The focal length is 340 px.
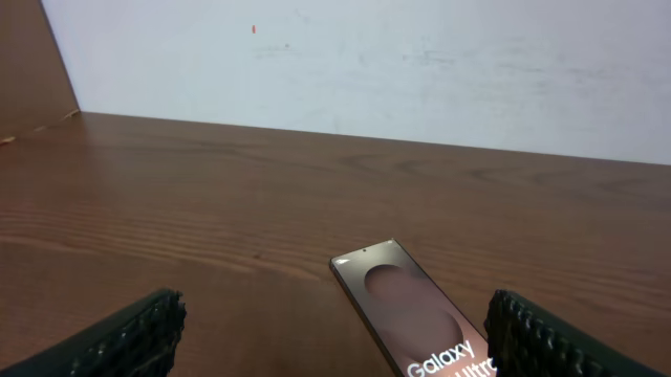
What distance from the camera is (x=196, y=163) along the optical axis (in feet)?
1.642

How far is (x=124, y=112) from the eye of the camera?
2.101 feet

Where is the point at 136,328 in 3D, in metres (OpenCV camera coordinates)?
(-0.047, 0.033, 0.079)

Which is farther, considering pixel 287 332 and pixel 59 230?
pixel 59 230

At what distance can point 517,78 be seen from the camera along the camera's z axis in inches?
21.54

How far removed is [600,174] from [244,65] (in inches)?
24.15

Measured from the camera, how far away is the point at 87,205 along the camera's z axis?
0.398 metres

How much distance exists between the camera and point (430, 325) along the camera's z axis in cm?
27.5

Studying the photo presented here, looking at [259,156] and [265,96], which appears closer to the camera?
[259,156]

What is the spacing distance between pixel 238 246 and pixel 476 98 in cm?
45.1

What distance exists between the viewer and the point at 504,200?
18.24 inches

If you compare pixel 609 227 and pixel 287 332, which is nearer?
pixel 287 332

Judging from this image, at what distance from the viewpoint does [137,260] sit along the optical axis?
12.94 inches

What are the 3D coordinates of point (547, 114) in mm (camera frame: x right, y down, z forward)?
(355, -126, 573)

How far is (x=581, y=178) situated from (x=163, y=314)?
618mm

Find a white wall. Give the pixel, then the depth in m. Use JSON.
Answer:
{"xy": [367, 63], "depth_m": 0.556}

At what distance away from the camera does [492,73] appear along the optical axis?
547 millimetres

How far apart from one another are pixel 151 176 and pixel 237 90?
0.222 meters
